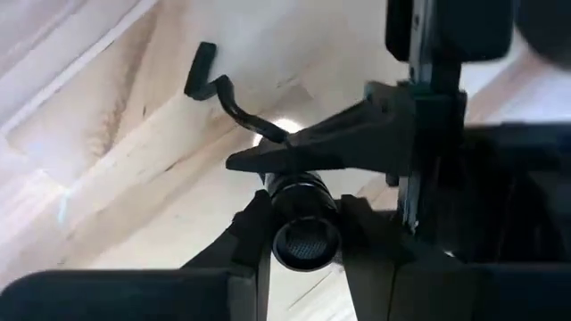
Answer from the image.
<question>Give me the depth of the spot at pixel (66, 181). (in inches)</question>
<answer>7.2 inches.</answer>
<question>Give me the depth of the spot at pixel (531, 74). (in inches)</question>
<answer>8.4 inches.</answer>
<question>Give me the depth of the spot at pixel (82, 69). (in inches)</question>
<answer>6.7 inches.</answer>
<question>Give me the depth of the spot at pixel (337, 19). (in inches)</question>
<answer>7.9 inches.</answer>
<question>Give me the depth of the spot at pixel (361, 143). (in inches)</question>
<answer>4.9 inches.</answer>
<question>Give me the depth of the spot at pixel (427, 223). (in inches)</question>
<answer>5.2 inches.</answer>
